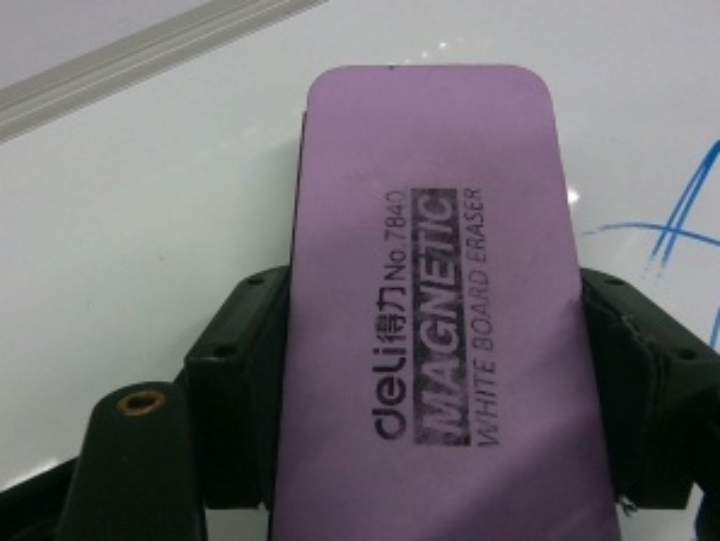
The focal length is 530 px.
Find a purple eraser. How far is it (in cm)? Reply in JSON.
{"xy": [445, 481], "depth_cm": 7.3}
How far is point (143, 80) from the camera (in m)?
0.15
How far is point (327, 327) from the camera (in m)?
0.08
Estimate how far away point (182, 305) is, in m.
0.12
